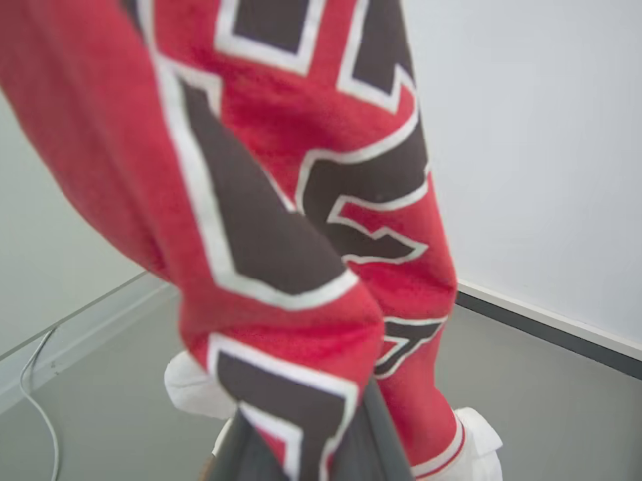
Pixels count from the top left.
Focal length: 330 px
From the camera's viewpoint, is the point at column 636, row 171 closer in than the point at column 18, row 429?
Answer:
Yes
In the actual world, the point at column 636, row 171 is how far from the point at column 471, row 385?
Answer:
41.2 centimetres or so.
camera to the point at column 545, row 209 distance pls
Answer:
The camera is 54.9 centimetres from the point at column 545, row 209.
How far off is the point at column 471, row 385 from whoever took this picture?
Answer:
56.2 centimetres or so.
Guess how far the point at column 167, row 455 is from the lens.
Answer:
51.2 centimetres, roughly.
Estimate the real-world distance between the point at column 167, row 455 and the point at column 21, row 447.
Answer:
Estimated: 27.4 centimetres.
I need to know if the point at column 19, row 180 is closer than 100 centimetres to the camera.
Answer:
Yes
